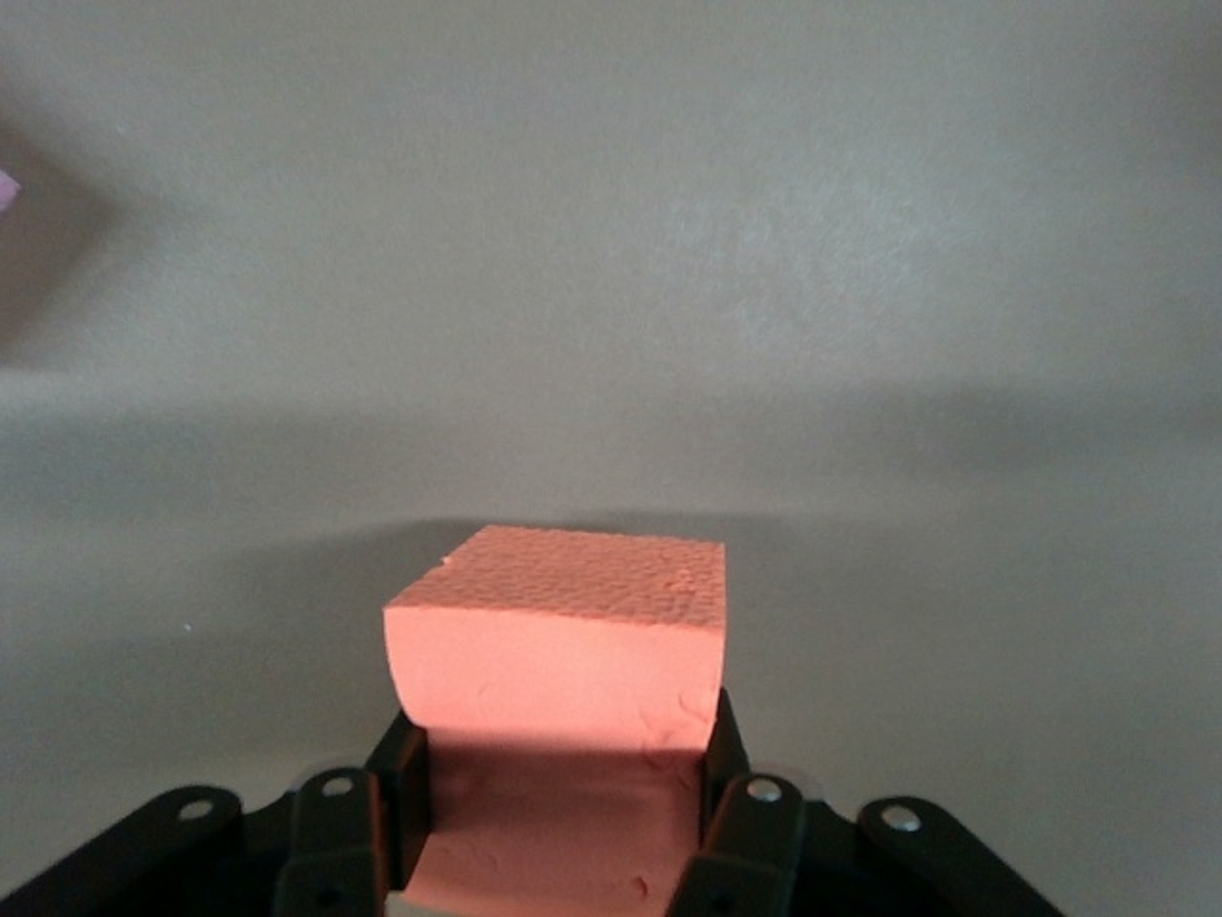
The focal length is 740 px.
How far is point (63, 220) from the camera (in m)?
0.200
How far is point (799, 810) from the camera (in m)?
0.111
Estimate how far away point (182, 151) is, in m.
0.201
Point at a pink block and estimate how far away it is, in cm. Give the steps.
Location: (558, 654)
Endpoints: (419, 722), (713, 722)
Apparent span = 713 - 419 = 294 px
Real span ≈ 5.4 cm
Depth = focal length · real span / apparent span = 740 · 5.4 / 294 = 13.6 cm
